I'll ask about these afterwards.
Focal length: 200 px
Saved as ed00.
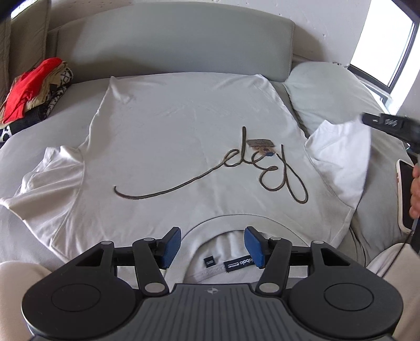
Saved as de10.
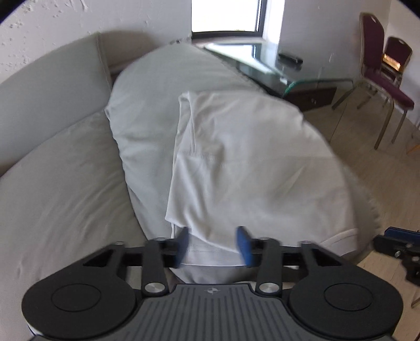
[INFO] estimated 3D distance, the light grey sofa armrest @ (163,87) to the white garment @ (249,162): 25.1 cm
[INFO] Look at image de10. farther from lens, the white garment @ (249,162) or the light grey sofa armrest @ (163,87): the light grey sofa armrest
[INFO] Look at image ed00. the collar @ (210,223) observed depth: 20.5 cm
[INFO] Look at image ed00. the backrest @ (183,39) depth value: 47.4 cm
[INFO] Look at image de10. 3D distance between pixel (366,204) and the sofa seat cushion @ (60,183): 52.5 cm
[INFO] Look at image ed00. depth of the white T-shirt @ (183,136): 31.1 cm
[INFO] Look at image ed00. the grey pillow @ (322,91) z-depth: 42.5 cm
